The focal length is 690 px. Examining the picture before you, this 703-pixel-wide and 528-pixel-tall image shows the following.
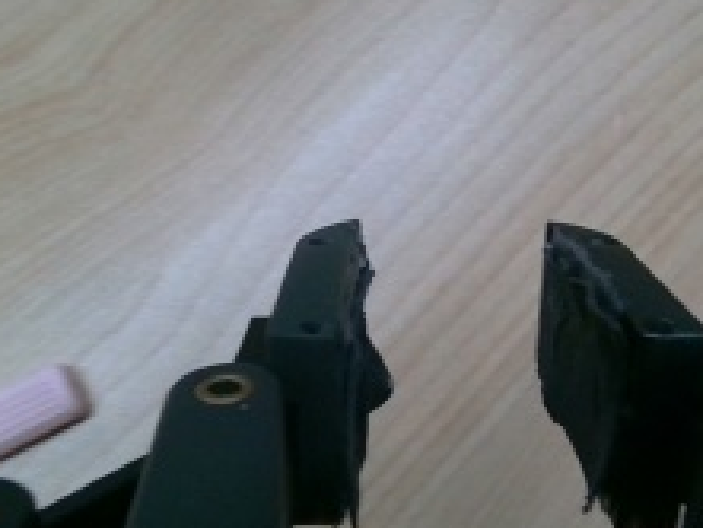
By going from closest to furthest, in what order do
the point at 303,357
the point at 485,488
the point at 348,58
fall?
1. the point at 303,357
2. the point at 485,488
3. the point at 348,58

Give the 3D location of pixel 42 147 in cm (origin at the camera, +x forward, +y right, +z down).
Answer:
(16.4, -7.1, -2.7)

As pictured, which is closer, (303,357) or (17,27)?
(303,357)

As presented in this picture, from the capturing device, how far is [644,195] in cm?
17.5

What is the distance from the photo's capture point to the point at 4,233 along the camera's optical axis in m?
0.16

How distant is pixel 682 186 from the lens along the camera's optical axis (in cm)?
17.6

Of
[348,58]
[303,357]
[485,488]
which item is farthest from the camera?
[348,58]

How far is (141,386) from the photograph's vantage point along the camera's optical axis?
15.2cm

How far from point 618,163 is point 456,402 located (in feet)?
0.25

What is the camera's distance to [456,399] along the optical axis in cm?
15.7

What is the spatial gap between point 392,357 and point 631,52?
4.24 inches

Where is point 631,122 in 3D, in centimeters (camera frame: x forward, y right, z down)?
(18.0, 7.4, -3.8)

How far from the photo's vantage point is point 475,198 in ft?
0.56

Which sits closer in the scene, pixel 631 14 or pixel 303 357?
pixel 303 357

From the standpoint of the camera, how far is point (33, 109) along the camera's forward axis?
166 mm

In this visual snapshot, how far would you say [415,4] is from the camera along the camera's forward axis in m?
0.18

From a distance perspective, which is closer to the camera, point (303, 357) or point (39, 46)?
point (303, 357)

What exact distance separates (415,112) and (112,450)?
0.11m

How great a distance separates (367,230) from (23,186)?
0.08 meters

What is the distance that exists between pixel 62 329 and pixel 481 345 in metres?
0.09

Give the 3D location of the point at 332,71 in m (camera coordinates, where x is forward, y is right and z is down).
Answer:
(0.176, -0.005, -0.049)

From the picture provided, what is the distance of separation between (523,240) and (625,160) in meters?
0.04

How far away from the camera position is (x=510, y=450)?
15.5 centimetres
